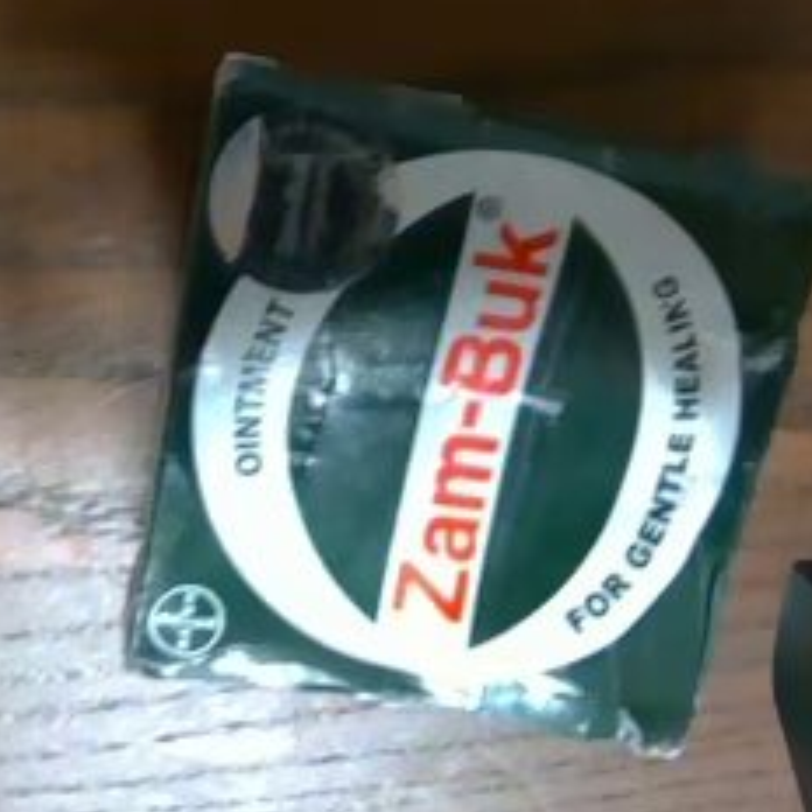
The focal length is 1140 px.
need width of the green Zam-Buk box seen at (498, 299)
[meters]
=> I'd put it at 0.061 meters.
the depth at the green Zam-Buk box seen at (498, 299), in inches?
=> The green Zam-Buk box seen at (498, 299) sits about 4.4 inches away.
